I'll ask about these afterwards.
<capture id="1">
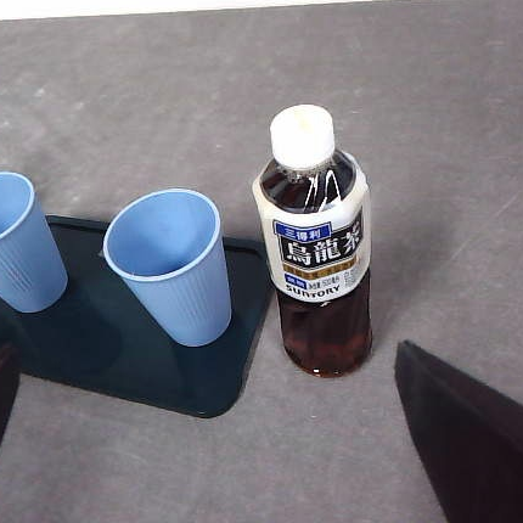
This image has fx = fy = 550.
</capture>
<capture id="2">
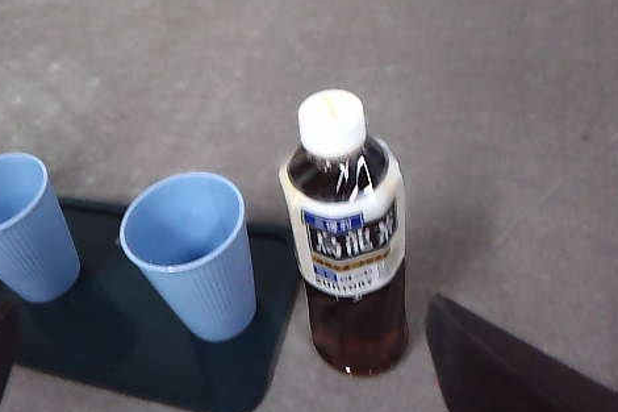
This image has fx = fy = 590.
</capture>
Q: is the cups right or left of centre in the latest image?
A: Left
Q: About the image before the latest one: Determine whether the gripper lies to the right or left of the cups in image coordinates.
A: Right
